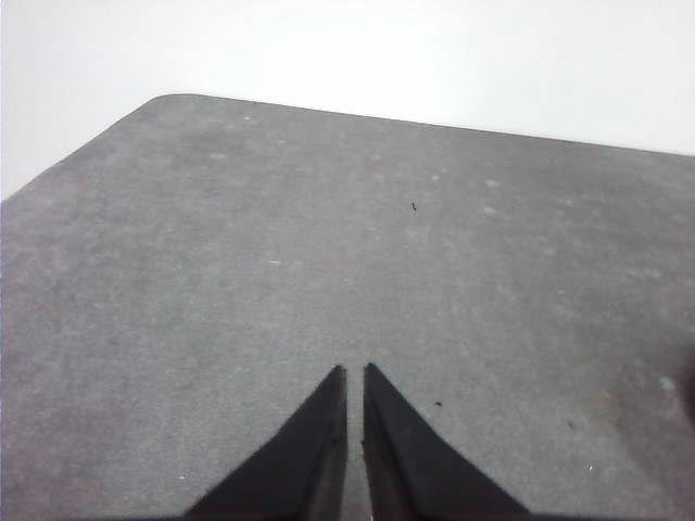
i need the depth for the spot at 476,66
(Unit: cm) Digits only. 67.0
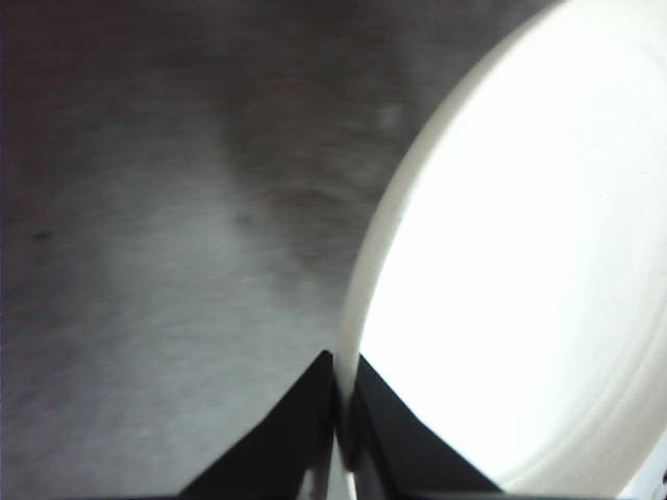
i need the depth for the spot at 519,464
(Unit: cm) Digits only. 20.9
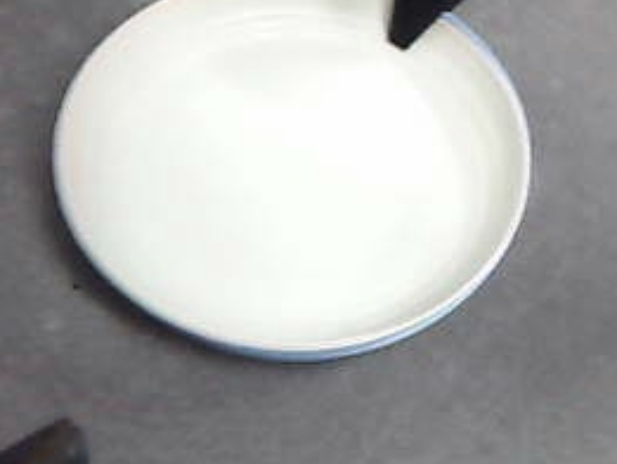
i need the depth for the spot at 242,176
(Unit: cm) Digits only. 52.2
